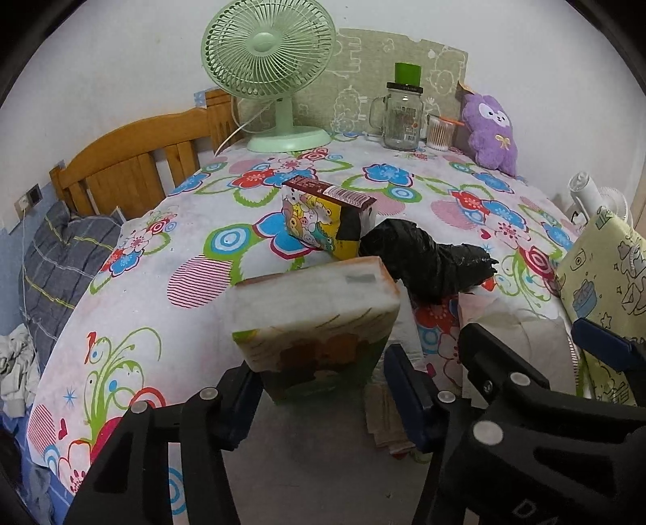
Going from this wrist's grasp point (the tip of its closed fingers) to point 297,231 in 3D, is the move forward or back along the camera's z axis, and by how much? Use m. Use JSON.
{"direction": "forward", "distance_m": 0.071}

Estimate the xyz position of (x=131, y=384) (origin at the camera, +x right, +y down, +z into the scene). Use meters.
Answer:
(-0.125, 0.065, 0.113)

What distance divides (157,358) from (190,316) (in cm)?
3.8

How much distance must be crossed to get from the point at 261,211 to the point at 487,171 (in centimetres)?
45.4

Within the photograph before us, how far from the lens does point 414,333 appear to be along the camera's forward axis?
5.07 inches

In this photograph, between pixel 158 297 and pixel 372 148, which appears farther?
pixel 372 148

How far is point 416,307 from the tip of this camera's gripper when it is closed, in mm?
69

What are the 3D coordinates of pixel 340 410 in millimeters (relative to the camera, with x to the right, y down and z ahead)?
(7, 64, 114)

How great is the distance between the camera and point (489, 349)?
77 mm

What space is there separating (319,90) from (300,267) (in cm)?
51.5

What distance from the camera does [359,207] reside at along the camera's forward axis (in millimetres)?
157

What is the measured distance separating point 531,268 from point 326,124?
1.765 ft

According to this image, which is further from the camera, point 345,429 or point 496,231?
point 496,231

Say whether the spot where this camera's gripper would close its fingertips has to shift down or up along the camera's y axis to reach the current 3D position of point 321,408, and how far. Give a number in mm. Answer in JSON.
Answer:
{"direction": "down", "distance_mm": 29}

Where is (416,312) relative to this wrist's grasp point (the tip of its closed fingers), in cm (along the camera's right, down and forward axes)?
(5.9, -1.5, 2.5)

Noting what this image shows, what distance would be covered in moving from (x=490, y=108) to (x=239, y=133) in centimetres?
61.6

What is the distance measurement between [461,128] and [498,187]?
0.243 m

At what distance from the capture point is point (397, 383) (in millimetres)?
89

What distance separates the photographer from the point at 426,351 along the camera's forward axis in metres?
0.135

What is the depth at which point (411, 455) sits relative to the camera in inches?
3.72

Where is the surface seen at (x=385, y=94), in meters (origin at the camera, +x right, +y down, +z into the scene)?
(0.140, -0.443, 0.451)

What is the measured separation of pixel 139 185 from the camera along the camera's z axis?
588 millimetres

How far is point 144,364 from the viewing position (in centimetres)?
12.4

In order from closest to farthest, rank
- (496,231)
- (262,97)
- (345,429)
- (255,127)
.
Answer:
(345,429), (496,231), (262,97), (255,127)

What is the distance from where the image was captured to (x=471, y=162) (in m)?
0.423

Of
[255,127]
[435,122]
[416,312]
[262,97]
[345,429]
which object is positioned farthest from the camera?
[255,127]

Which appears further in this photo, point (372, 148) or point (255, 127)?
point (255, 127)
